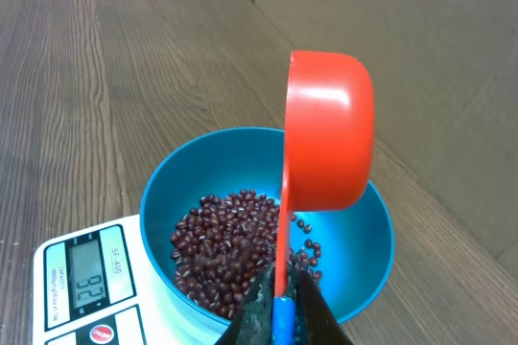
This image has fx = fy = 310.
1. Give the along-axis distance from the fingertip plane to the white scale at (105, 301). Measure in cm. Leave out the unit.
8.7
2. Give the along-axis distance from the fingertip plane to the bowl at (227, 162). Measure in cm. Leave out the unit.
17.4
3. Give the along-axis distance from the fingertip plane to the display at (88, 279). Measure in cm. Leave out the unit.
10.2
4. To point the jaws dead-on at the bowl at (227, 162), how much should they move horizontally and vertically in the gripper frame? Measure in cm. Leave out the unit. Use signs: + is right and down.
-5.6, 3.3
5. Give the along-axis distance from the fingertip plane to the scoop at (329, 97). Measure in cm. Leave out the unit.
2.4
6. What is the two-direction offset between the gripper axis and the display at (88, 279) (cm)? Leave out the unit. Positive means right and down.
-15.1, 9.7
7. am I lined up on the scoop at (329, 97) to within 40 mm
No
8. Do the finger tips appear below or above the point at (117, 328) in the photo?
Above
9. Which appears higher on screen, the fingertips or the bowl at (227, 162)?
The bowl at (227, 162)
